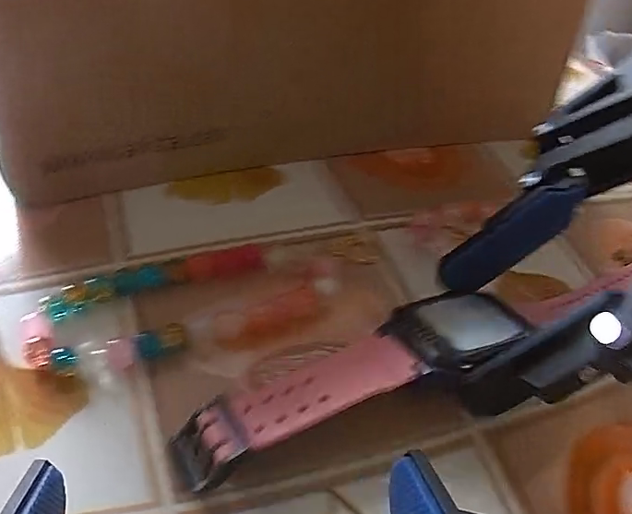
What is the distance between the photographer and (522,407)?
0.606 ft

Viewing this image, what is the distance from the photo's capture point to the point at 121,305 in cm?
19.4

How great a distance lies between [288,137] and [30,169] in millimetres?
116

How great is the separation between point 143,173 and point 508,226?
154mm

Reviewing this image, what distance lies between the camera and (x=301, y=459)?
16.0 cm

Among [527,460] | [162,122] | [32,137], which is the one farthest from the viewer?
[162,122]

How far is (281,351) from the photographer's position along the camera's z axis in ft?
0.619

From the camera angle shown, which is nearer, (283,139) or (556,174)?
(556,174)

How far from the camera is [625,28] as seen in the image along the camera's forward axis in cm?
153.5

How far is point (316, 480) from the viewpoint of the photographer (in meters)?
0.155

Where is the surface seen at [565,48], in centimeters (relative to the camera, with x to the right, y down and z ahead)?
(14.7, -12.2, 29.2)

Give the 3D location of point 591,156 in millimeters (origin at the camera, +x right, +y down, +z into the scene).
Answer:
(110, -42, 204)

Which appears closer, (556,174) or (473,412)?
(473,412)

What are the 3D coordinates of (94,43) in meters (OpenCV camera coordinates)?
(-0.080, -0.082, 0.192)

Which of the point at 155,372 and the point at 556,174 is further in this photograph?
the point at 556,174

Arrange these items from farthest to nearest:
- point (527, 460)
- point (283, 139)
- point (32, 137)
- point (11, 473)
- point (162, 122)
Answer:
point (283, 139)
point (162, 122)
point (32, 137)
point (527, 460)
point (11, 473)

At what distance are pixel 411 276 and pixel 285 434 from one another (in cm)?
9.9

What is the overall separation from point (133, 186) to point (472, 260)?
0.146 meters

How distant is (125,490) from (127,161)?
14.3 cm

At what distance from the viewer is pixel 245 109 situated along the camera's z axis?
0.787ft

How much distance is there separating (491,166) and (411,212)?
0.072 metres

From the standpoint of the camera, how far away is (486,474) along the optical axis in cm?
16.3

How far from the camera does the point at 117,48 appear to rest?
7.77 inches
